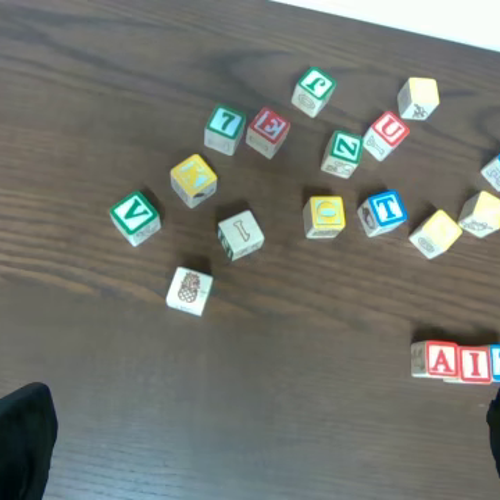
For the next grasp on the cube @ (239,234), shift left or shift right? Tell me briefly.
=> left
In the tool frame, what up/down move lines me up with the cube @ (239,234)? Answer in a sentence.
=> In the gripper's frame, the vertical correction needed to align with the cube @ (239,234) is 0.084 meters down.
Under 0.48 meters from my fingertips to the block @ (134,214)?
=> yes
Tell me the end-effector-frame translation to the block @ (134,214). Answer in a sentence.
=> Move 0.111 meters left, 0.066 meters down and 0.277 meters forward.
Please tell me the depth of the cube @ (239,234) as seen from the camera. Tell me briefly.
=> Close to 0.383 meters.
